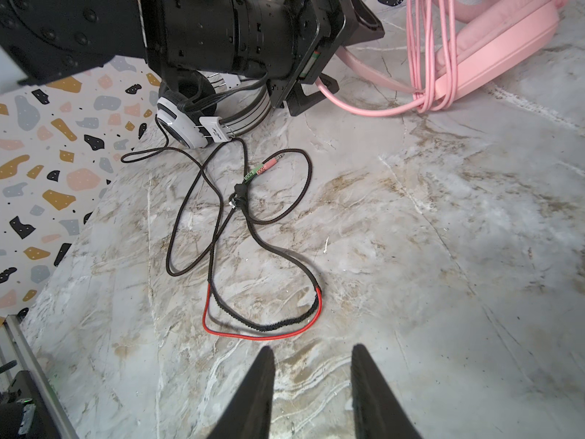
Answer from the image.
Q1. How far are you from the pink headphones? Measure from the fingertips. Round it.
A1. 29 centimeters

